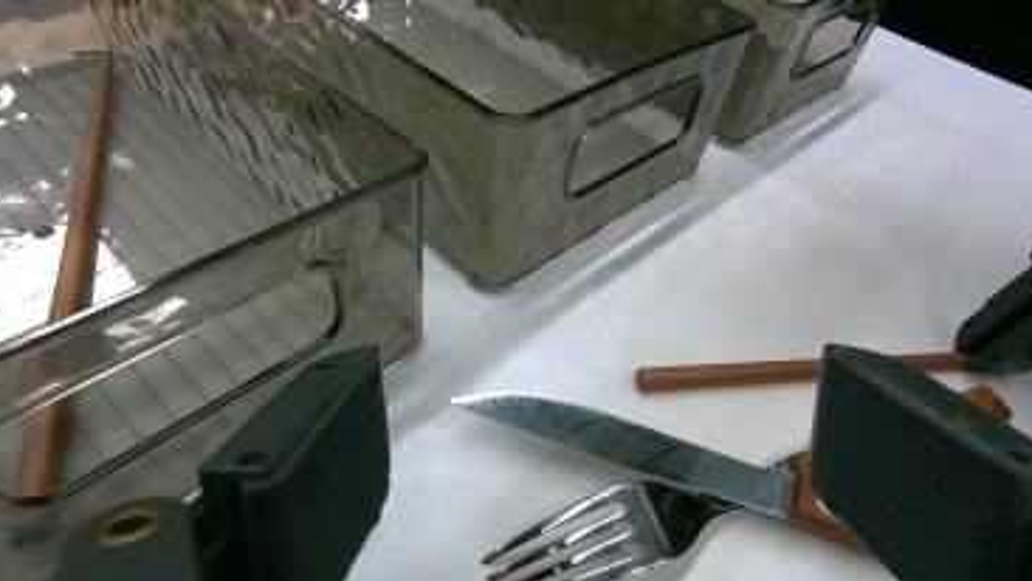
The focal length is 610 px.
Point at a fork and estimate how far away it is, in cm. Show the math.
Position in the image: (630, 528)
Opposite edges: (489, 575), (717, 499)
Size in pixels = √((717 − 489)² + (575 − 499)²) = 240 px
Real size ≈ 7.0 cm
Distance from the camera = focal length × real size ÷ size in pixels = 610 × 7.0 ÷ 240 = 17.8 cm
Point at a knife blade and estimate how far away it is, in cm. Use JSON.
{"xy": [771, 489], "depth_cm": 18.5}
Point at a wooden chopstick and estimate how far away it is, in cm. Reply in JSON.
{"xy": [40, 463], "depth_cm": 16.4}
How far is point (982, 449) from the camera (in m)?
0.067
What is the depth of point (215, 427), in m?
0.159
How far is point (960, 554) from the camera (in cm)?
7.1
